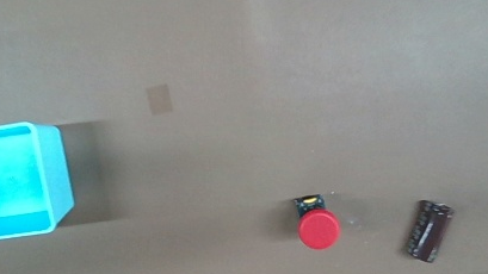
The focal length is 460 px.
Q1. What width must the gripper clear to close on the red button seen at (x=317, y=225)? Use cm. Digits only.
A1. 3.8

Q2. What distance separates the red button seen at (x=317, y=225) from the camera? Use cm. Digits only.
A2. 43.2

